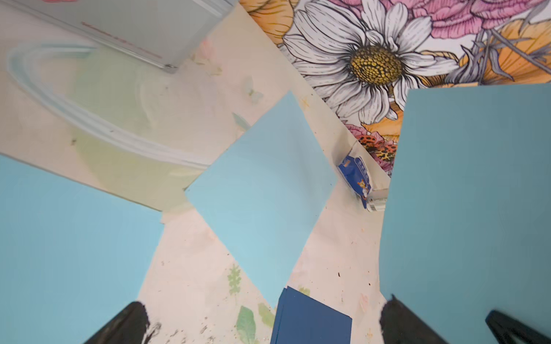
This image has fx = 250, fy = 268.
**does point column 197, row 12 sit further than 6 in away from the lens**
Yes

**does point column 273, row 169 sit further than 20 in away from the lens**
No

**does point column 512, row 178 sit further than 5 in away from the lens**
Yes

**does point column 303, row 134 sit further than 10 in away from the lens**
Yes

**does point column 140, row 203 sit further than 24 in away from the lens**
No

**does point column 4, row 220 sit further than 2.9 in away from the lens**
Yes

